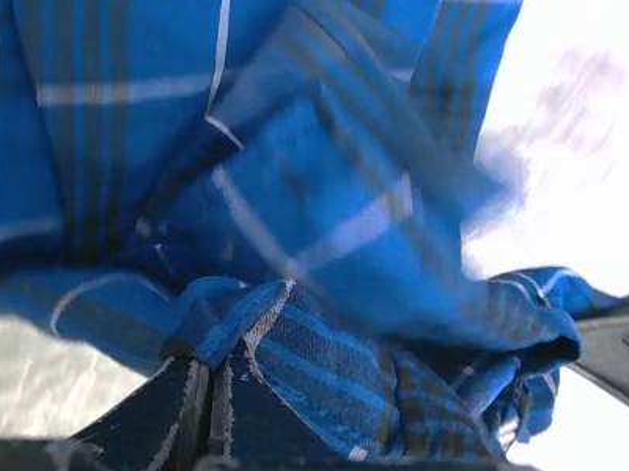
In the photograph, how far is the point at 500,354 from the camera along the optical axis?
0.769 feet

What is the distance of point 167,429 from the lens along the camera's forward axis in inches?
3.18

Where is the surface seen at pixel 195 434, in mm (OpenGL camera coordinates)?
(-16, -27, -82)

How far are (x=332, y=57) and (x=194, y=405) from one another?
0.604 feet

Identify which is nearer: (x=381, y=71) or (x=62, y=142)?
(x=62, y=142)

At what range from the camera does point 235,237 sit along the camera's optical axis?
229mm

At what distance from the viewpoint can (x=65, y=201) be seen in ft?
0.728

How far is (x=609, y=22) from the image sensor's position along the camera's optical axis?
443 millimetres

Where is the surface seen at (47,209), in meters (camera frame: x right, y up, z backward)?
(-0.098, 0.010, -0.218)

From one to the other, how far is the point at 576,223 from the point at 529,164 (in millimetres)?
164

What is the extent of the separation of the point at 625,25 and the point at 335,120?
0.322m

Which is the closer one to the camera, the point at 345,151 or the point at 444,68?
the point at 345,151

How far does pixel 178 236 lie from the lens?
237 mm

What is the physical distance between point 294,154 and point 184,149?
44 millimetres

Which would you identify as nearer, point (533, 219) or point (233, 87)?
point (233, 87)

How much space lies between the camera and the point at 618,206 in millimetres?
659

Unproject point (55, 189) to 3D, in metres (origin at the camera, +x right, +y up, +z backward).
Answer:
(-0.095, 0.017, -0.219)

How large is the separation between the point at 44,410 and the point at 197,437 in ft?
0.726

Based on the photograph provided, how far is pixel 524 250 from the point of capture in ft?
1.814

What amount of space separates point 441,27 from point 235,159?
127 millimetres

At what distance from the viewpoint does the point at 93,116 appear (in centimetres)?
21.1

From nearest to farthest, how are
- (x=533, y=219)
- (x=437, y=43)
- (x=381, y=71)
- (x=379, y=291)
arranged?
(x=379, y=291)
(x=381, y=71)
(x=437, y=43)
(x=533, y=219)

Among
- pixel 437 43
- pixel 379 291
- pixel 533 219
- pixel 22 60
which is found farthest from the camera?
pixel 533 219
